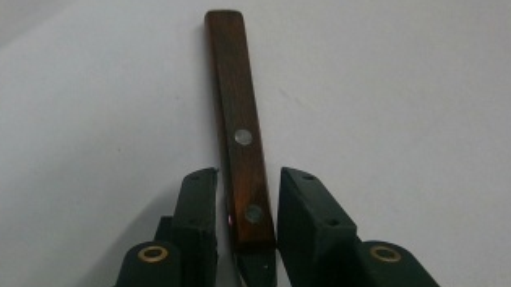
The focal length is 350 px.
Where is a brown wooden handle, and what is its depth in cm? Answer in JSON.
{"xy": [252, 235], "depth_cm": 8.9}
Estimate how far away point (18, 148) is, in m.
0.115
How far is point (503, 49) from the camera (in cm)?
16.8
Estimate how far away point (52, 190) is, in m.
0.110
